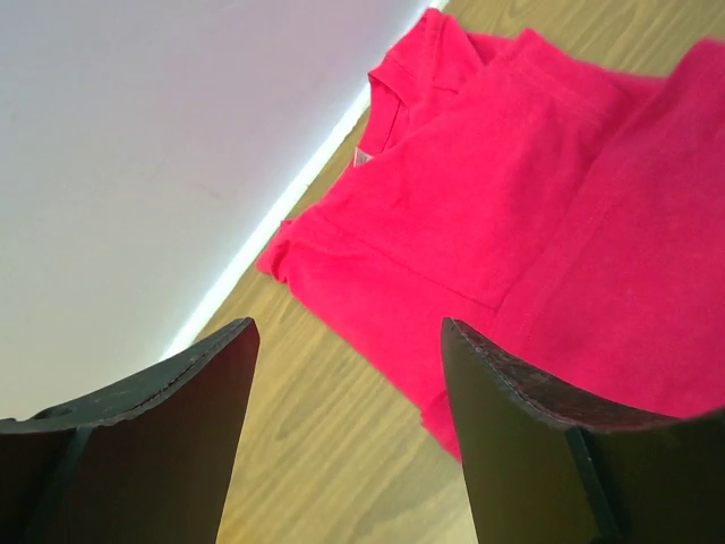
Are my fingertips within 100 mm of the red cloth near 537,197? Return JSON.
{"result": false}

